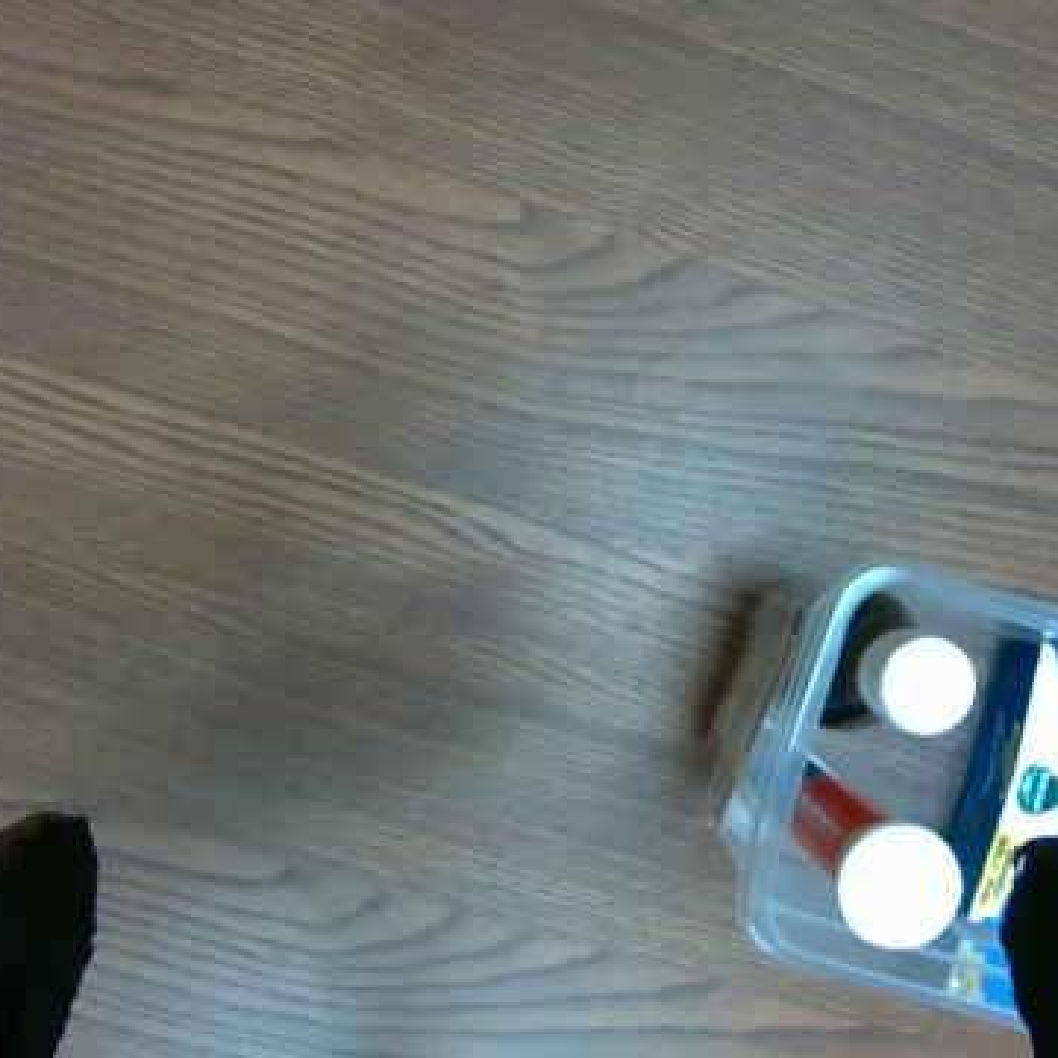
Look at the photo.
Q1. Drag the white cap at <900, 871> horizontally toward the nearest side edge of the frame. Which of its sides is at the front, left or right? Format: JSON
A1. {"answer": "right"}

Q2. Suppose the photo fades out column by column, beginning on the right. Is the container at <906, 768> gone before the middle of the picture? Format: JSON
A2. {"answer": "yes"}

